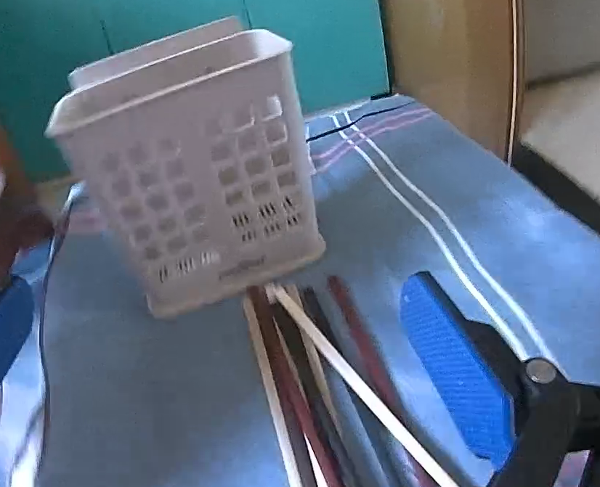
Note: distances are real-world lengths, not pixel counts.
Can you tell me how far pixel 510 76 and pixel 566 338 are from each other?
2.515ft

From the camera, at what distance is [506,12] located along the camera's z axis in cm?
72.9

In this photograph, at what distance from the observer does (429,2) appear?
1.000 m

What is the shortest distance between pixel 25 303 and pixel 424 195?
0.292 m

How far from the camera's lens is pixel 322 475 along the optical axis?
7.72 inches

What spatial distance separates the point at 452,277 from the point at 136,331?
0.670ft

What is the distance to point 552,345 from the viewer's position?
0.213 m

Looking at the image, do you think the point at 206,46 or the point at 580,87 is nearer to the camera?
the point at 206,46

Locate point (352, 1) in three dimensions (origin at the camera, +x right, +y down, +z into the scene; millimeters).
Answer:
(183, -709, 1188)

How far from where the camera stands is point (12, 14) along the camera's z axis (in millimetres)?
935

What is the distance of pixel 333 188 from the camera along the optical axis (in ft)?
1.191

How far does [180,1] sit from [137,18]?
132 millimetres

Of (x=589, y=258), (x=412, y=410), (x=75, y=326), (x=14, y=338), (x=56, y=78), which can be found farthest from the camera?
(x=56, y=78)

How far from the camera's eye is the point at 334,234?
0.327 m

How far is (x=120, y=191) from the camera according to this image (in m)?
0.221

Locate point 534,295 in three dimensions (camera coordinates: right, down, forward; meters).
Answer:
(0.142, 0.037, 0.241)

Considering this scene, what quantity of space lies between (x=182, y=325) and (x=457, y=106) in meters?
1.014

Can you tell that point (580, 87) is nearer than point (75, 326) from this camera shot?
No

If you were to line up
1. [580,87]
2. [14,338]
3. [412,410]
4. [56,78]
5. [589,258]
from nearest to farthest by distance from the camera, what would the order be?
[14,338] < [412,410] < [589,258] < [56,78] < [580,87]

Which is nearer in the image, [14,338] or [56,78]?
[14,338]

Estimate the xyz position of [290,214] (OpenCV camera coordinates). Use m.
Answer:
(-0.006, -0.018, 0.279)

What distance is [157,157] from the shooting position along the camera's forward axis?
21.8 centimetres

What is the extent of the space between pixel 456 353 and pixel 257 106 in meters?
0.175
